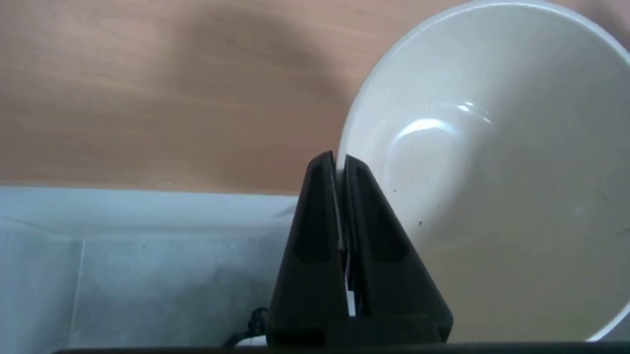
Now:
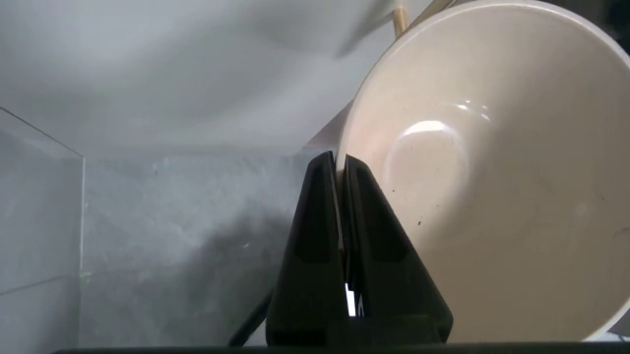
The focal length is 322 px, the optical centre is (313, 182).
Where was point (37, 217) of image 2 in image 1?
[49, 294]
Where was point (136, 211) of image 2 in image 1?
[123, 279]
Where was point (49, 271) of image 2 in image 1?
[50, 336]
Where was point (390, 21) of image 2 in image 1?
hidden
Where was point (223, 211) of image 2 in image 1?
[197, 279]
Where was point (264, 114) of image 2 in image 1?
[229, 230]
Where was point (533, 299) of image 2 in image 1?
out of view
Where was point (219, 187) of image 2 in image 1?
[194, 259]
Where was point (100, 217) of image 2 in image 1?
[93, 284]
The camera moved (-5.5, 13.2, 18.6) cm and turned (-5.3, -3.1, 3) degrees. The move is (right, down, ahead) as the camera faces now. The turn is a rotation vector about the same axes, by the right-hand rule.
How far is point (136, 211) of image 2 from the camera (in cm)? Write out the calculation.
In image 1: (123, 279)
Lens distortion: small
Corrected for the turn = (123, 279) rotated by (5.3, 3.1, -3) degrees = (154, 254)
Parallax in y = 254 − 211 = 43 px
Pixels from centre = 254 − 182 = 72 px
Depth = (focal length × move down − pixels from centre × move ahead) / parallax = (322 × 13.2 − 72 × 18.6) / 43 = (4250.4 − 1339.2) / 43 = 2911.2 / 43 = 67.7 cm
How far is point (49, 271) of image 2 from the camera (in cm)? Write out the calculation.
In image 1: (50, 336)
Lens distortion: small
Corrected for the turn = (50, 336) rotated by (5.3, 3.1, -3) degrees = (94, 308)
Parallax in x = 94 − 49 = 45 px
Pixels from centre = 94 − 313 = -219 px
Depth = (focal length × move right − pixels from centre × move ahead) / parallax = (322 × (-5.5) − (-219) × 18.6) / 45 = (-1771 − (-4073.4)) / 45 = 2302.4 / 45 = 51.2 cm
